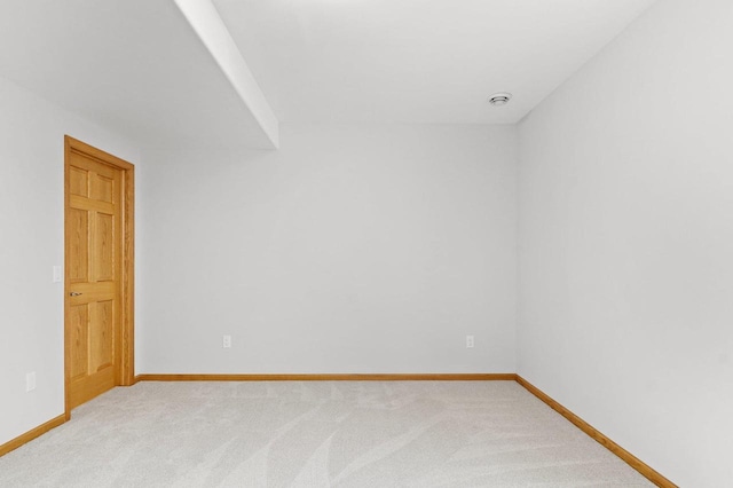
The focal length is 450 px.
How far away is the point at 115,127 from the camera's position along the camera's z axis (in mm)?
3729

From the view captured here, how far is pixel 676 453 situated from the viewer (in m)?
2.18

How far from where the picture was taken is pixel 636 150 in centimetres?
249

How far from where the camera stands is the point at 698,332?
2053 millimetres

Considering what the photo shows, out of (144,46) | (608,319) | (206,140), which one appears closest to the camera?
(144,46)

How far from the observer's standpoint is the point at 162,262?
432 cm

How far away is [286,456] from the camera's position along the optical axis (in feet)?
8.59

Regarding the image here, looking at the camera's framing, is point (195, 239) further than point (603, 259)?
Yes

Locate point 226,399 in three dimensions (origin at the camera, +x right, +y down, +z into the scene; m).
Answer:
(-1.14, 1.26, 3.68)

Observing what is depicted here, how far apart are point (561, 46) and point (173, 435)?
11.3ft

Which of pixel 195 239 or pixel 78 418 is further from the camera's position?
pixel 195 239

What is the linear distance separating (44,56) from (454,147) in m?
3.22

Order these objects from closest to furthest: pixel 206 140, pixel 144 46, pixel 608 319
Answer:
pixel 144 46, pixel 608 319, pixel 206 140

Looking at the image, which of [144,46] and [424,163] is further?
[424,163]

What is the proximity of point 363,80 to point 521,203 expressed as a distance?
1913mm

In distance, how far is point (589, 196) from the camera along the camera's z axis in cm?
298

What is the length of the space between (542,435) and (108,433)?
2.81 m

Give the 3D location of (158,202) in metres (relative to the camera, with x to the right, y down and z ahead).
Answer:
(-1.98, -0.40, 4.33)

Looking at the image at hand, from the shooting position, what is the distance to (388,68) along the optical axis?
10.1 feet

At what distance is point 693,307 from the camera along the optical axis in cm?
208

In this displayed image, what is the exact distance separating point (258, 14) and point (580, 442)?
311 centimetres

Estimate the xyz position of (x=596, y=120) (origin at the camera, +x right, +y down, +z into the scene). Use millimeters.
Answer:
(1457, -781, 2879)

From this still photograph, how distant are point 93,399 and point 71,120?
7.17ft
